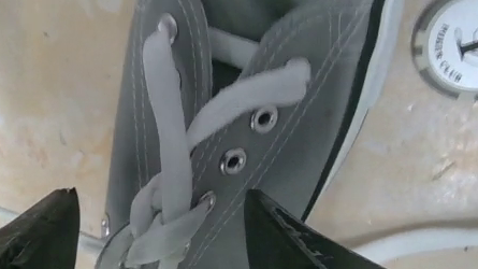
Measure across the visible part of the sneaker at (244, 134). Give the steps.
True span ~ 8.0 cm
Edges: (117, 115), (347, 150)
Apparent span = sqrt((347 - 117)**2 + (150 - 115)**2) = 233 px
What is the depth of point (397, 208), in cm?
18.1
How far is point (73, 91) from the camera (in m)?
0.215
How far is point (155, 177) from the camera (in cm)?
14.5
